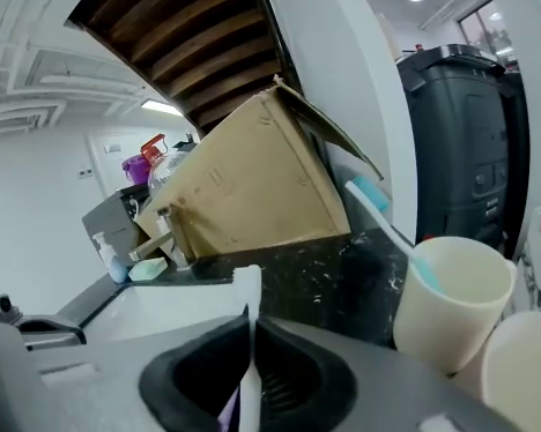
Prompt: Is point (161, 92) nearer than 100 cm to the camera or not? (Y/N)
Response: N.

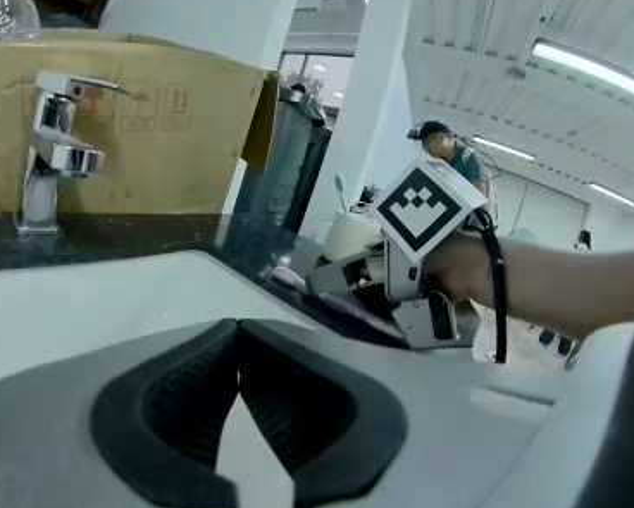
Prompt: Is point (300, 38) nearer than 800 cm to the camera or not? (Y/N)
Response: Y.

